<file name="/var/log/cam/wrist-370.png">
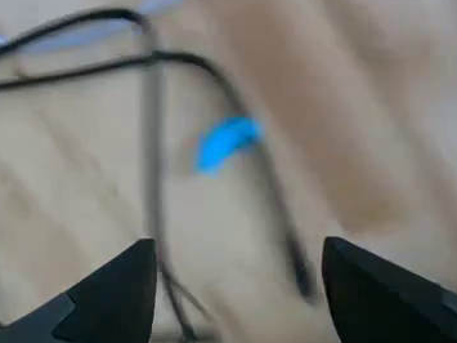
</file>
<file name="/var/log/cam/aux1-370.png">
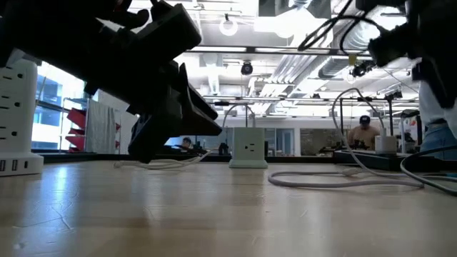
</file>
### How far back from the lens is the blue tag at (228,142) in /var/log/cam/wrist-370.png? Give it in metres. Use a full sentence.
The blue tag at (228,142) in /var/log/cam/wrist-370.png lies at roughly 0.204 m from the camera.

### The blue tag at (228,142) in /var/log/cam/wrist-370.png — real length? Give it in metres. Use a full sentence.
The real-world length of the blue tag at (228,142) in /var/log/cam/wrist-370.png comes to approximately 0.037 m.

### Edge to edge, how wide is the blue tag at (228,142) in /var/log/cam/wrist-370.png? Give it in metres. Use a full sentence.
The blue tag at (228,142) in /var/log/cam/wrist-370.png measures 0.016 m across.

